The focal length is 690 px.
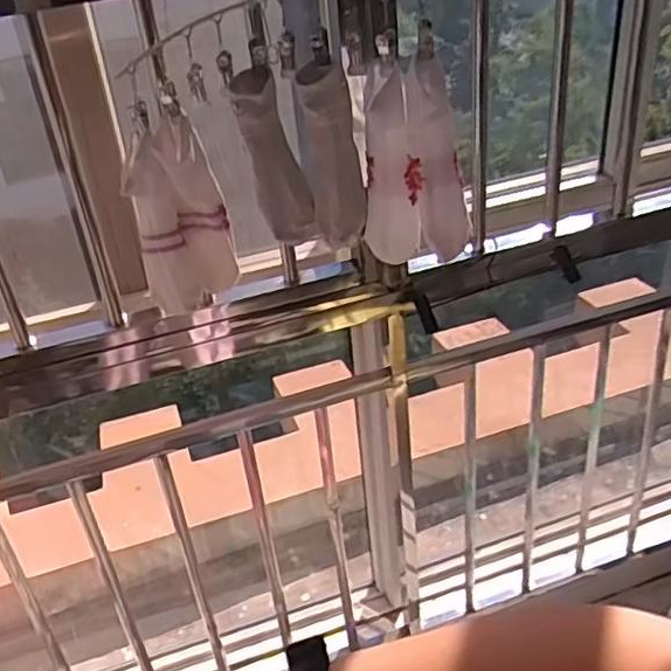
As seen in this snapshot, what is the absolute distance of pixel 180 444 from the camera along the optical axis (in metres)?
2.142

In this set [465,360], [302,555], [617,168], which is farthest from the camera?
[465,360]

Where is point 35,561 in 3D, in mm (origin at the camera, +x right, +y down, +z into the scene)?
(-814, 614, 1856)

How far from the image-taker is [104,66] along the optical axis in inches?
32.97

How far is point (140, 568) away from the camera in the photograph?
177.8 centimetres

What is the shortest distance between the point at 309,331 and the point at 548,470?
812mm

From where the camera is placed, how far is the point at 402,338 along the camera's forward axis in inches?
42.23

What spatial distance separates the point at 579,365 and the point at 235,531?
99.7 centimetres

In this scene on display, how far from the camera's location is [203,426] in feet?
6.885

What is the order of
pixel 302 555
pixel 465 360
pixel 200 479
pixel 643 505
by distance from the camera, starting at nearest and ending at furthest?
pixel 643 505
pixel 302 555
pixel 200 479
pixel 465 360

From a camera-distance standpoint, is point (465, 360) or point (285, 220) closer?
point (285, 220)

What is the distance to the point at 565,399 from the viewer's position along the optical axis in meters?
1.782

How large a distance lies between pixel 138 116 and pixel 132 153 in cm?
4.3

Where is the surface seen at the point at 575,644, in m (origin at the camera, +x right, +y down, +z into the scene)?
(0.106, 0.136, 0.318)

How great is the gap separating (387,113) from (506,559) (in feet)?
3.452

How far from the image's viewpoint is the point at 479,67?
90.5 centimetres

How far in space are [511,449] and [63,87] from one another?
150.0 cm

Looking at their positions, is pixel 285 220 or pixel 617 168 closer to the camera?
pixel 285 220

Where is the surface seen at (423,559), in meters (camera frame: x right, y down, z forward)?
(0.219, 0.560, 1.771)

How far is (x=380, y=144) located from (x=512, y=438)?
4.226 ft

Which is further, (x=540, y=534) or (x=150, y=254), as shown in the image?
(x=540, y=534)

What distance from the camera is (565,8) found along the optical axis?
91.3 centimetres

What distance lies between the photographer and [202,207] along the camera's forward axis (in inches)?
33.12
